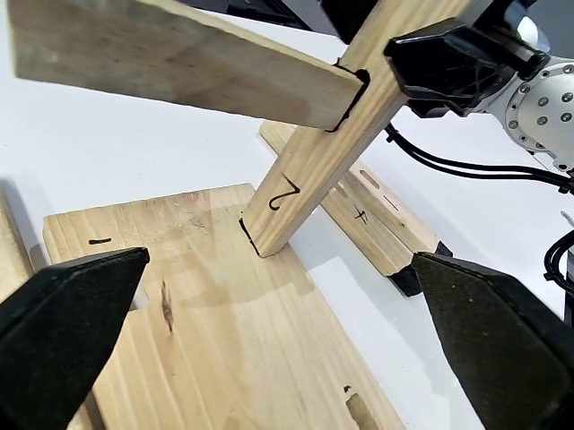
The distance from the camera to the spot at pixel column 508, row 77 is 15 centimeters.
The spot at pixel column 189, row 268 is at a depth of 17 centimeters.
Taking depth into account, the spot at pixel column 508, row 77 and the spot at pixel column 535, row 93 are 7 centimeters apart.
Between the spot at pixel column 106, row 401 and the spot at pixel column 535, row 93, the one lying at greater depth is the spot at pixel column 535, row 93.
From the viewpoint of this photo, the spot at pixel column 374, row 126 is 15 centimeters away.
The spot at pixel column 270, row 374 is at a depth of 16 centimeters.
The depth of the spot at pixel column 277, row 348 is 17 centimeters.
